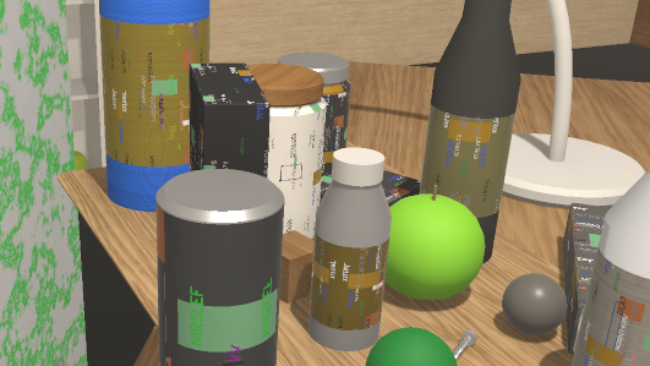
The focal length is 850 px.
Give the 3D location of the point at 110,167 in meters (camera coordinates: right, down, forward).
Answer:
(-0.179, -0.014, 0.701)

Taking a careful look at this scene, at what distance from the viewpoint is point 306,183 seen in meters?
0.629

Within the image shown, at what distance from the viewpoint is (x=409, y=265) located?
1.822 feet

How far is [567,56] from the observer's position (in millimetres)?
794

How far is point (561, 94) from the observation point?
0.806 m

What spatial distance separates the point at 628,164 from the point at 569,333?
0.332 metres

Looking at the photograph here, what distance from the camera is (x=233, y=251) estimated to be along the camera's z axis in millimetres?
411

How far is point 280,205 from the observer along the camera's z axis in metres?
0.427

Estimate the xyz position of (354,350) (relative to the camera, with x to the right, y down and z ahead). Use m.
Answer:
(0.018, 0.104, 0.523)

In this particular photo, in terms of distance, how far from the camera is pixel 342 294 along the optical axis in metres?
0.508

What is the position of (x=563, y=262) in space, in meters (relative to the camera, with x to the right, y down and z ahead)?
(0.182, 0.061, 0.665)

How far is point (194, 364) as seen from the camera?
434 mm

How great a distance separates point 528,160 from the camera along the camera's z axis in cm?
82.5
